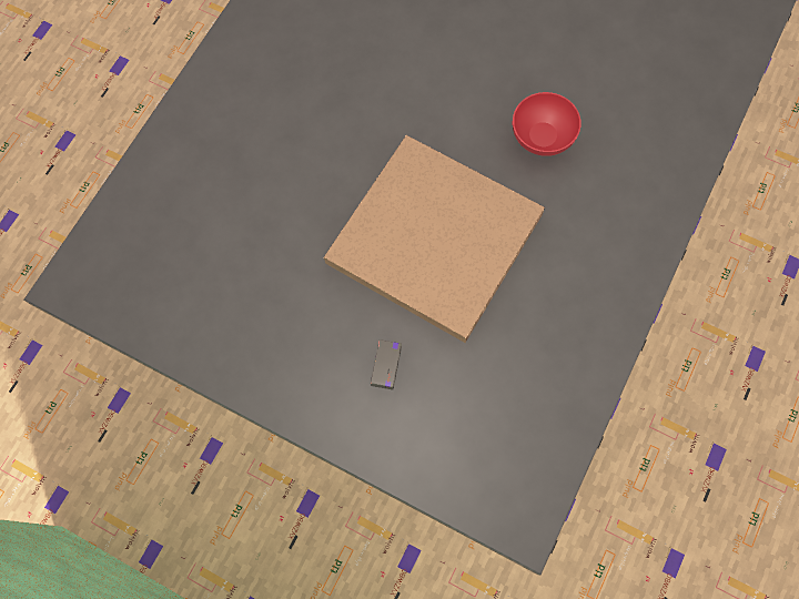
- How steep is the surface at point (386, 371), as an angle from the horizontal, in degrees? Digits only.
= 0
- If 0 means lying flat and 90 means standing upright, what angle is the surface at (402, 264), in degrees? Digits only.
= 0
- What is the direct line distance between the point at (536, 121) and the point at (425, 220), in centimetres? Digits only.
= 25.7
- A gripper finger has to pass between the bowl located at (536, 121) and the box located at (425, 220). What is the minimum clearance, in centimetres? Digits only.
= 7.1
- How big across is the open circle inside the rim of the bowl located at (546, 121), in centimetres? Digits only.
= 10.1
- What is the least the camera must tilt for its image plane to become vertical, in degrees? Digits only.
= 72
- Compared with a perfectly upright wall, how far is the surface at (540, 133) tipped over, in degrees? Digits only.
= 90
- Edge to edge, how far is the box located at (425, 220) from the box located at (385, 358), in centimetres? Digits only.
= 5.2
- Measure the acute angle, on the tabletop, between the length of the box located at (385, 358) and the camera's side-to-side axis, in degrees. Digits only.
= 79
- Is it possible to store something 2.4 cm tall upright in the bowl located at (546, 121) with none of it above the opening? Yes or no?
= yes
